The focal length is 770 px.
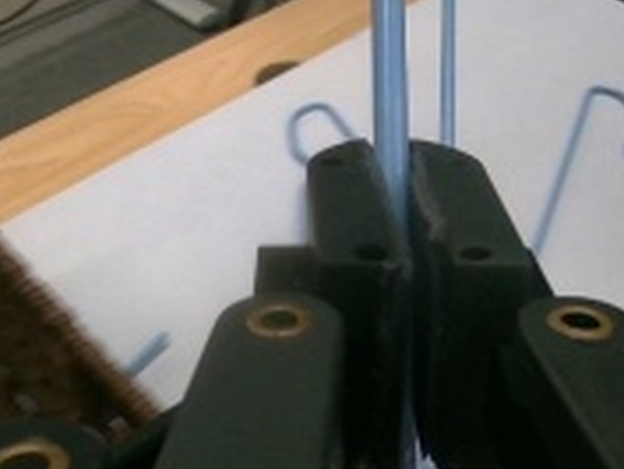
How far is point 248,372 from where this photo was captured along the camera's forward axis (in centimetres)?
7.2

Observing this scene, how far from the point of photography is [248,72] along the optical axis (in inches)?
23.14

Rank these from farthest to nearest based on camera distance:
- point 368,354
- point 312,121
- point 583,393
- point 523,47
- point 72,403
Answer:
1. point 523,47
2. point 312,121
3. point 72,403
4. point 368,354
5. point 583,393

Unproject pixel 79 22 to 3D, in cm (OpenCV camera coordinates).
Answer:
(-55.8, -50.6, 188.4)

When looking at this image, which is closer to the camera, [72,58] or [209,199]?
[209,199]

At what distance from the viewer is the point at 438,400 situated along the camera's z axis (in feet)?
0.290

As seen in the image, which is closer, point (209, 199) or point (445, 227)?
point (445, 227)

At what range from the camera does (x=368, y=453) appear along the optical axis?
0.092 metres

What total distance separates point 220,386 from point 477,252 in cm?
3.5

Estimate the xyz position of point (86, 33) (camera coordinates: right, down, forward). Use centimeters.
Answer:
(-53.2, -47.2, 185.0)

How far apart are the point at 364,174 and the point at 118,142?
17.51 inches

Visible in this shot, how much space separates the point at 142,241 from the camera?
433mm

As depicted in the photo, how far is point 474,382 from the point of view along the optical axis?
0.088 metres

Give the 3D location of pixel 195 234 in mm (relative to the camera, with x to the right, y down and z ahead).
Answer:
(-66, 1, 437)

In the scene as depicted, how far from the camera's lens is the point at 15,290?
270 mm

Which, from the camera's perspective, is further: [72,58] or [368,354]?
[72,58]

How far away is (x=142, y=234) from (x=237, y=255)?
0.189 feet

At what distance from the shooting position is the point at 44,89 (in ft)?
5.542

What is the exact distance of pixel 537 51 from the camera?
1.858ft

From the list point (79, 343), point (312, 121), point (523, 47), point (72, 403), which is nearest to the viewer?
point (79, 343)

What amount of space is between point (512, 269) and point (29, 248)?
0.390 m

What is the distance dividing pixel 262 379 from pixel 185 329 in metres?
0.324

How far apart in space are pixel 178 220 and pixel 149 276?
0.147ft
